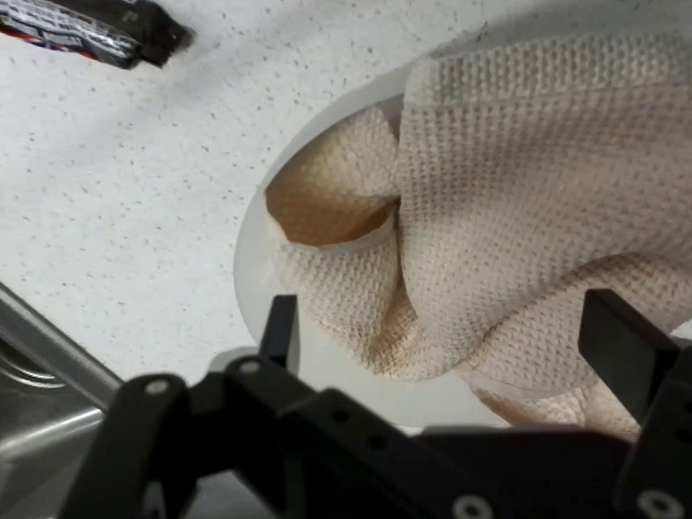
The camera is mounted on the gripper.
more distant: the point at (106, 498) or the point at (334, 151): The point at (334, 151)
more distant: the point at (73, 105) or the point at (74, 411): The point at (74, 411)
more distant: the point at (182, 353) or the point at (326, 104): The point at (182, 353)
measured depth of the point at (215, 64): 0.26 metres
direct distance the point at (215, 64)–the point at (334, 151): 0.09 metres
